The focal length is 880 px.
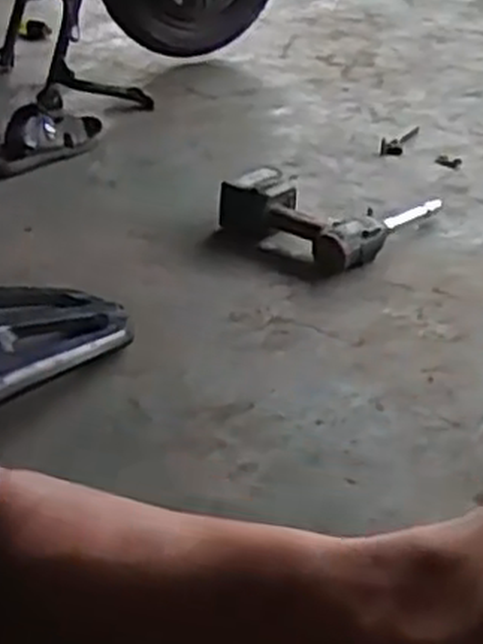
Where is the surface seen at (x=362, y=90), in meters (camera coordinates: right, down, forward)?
(0.256, -0.491, 1.921)

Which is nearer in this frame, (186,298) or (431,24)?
(186,298)

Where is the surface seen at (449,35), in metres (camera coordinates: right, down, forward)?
(0.515, -0.711, 2.267)

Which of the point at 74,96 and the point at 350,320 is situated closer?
the point at 350,320

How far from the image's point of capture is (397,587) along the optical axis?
192mm

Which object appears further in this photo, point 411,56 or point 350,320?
point 411,56

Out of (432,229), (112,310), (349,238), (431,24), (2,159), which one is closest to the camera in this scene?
(112,310)

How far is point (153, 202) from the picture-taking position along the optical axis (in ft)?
4.841

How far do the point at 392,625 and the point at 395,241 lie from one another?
1.166 metres

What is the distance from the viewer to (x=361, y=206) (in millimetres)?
1413

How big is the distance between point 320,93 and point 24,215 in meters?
0.771

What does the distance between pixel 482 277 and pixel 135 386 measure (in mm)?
523

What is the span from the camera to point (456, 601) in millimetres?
175

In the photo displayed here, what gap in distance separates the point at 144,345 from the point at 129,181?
0.511m

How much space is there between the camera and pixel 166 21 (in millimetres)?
1922

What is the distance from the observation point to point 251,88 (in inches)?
74.76

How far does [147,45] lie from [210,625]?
191.7 cm

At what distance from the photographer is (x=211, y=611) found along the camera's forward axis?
0.787 feet

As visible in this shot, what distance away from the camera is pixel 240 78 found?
1.950m

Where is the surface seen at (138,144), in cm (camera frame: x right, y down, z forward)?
(-19.8, -33.7, 169.2)

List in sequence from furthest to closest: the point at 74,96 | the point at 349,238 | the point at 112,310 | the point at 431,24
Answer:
the point at 431,24, the point at 74,96, the point at 349,238, the point at 112,310

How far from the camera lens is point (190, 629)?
0.811ft

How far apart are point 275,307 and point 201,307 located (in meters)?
0.100
